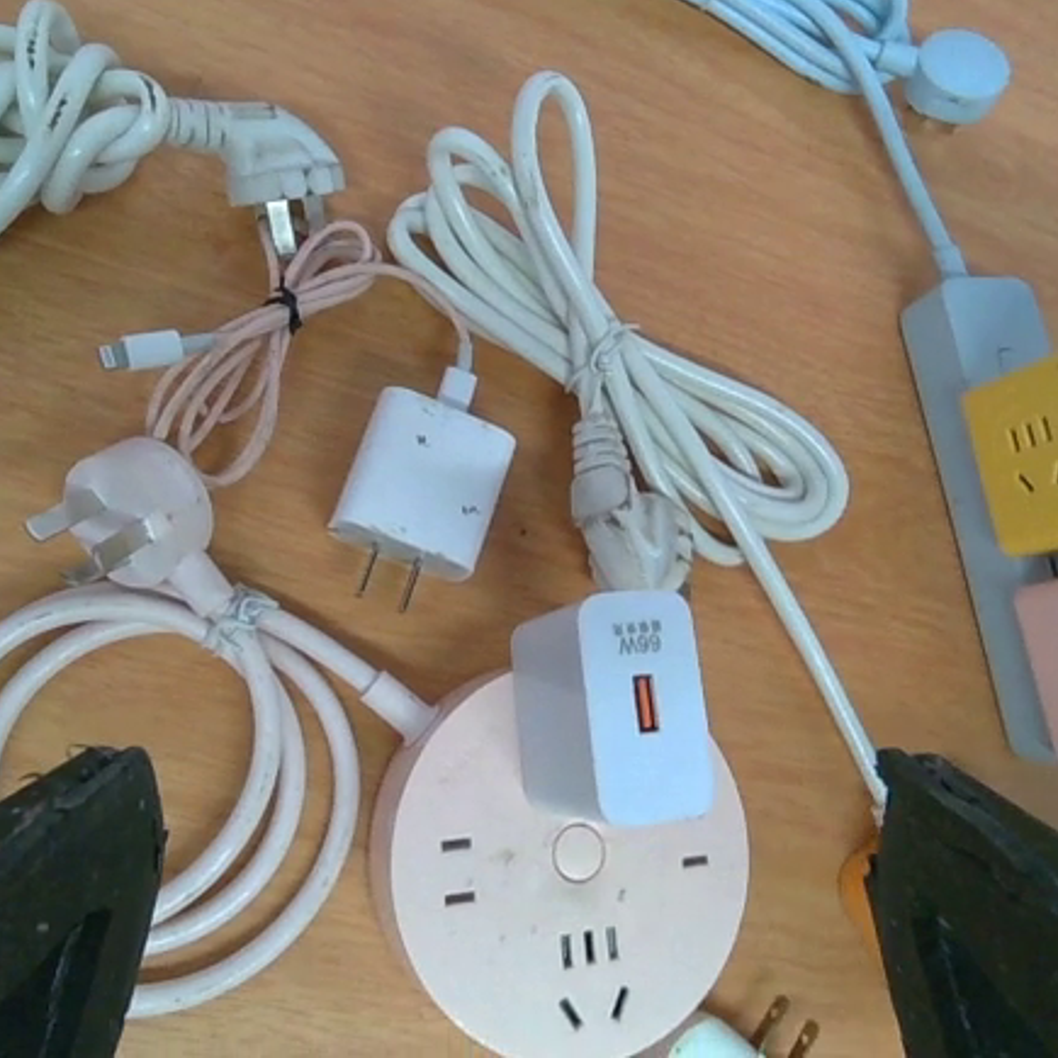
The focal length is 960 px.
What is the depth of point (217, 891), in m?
0.241
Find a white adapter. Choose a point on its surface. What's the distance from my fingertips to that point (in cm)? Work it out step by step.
Where the fingertips would meet: at (511, 804), depth ~ 9.5 cm
White adapter: at (606, 674), depth ~ 20.8 cm
Forward = object depth - fingertip depth = 20.8 - 9.5 = 11.3 cm
Right of the fingertips ~ 2.2 cm
Down from the fingertips ~ 1.2 cm
Total distance = sqrt(forward**2 + right**2 + down**2) = sqrt(11.3**2 + 2.2**2 + 1.2**2) = 11.6 cm
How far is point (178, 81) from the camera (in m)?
0.300
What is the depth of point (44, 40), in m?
0.241
